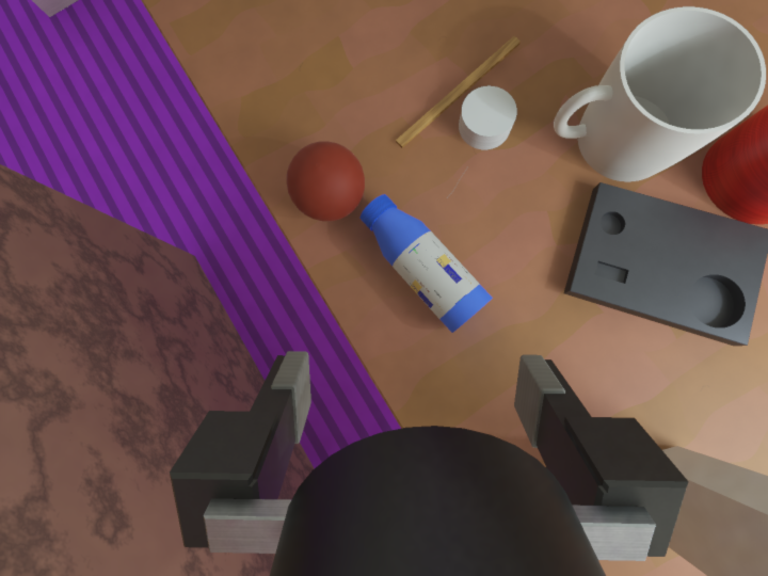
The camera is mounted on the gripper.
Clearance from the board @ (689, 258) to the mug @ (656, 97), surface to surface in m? 0.01
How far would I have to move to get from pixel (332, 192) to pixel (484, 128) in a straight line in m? 0.15
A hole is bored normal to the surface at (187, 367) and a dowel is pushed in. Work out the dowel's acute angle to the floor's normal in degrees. 90
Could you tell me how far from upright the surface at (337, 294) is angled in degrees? 90
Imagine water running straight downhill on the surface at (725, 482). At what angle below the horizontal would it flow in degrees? 90
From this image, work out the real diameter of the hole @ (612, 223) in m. 0.02
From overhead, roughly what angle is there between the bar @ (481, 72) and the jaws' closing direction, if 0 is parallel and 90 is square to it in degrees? 43
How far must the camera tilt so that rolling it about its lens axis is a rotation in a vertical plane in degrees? 80
